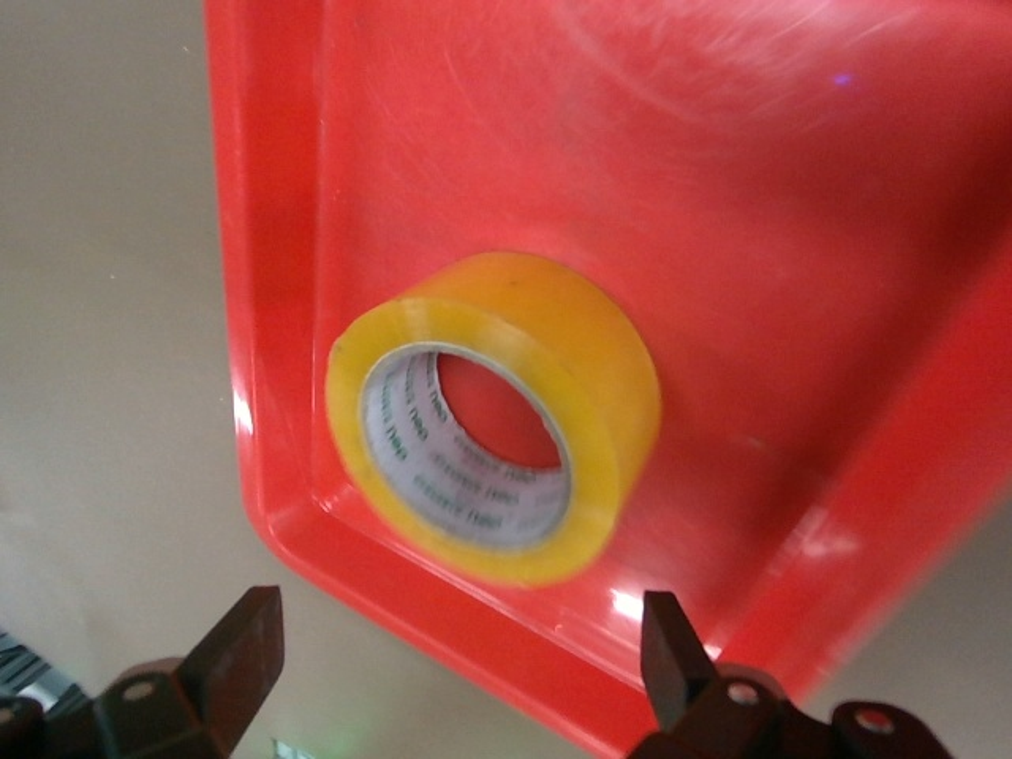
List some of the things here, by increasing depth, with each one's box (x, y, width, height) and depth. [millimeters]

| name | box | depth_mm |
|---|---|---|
| red plastic tray | [207, 0, 805, 756] | 171 |
| yellow tape roll | [326, 253, 335, 332] | 182 |

